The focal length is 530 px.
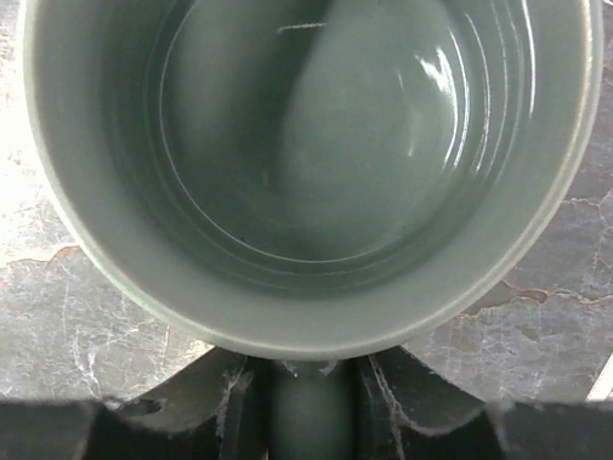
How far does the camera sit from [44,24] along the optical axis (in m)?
0.087

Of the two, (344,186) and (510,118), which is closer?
(510,118)

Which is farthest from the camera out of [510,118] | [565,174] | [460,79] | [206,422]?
[460,79]

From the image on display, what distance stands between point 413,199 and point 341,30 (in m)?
0.052

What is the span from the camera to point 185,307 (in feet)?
0.301

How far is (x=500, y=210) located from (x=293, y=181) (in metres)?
0.070

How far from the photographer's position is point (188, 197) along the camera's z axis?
0.145m

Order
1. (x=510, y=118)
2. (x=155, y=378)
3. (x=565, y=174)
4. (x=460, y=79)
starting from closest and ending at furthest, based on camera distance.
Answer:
(x=565, y=174), (x=510, y=118), (x=460, y=79), (x=155, y=378)

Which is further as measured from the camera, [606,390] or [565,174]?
[606,390]

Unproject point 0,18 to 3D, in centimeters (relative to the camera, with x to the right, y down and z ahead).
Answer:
(-9.6, -6.7, 16.8)

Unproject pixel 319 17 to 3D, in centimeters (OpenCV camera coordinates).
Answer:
(0.4, -6.0, 15.0)

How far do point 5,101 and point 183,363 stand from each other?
0.348 ft

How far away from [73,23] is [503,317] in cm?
16.3

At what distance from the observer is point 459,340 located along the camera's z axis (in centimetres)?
19.1

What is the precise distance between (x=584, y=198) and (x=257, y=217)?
11.6 cm

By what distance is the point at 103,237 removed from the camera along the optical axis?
9.1cm

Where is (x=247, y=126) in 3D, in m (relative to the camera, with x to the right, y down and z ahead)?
(-0.017, -0.030, 0.154)

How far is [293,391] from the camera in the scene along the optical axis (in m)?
0.102

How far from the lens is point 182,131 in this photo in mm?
146

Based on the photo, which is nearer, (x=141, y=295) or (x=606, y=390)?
(x=141, y=295)

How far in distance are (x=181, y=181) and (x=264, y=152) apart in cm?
2.6

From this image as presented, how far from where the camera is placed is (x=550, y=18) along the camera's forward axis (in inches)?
3.75

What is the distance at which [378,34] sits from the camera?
0.489ft
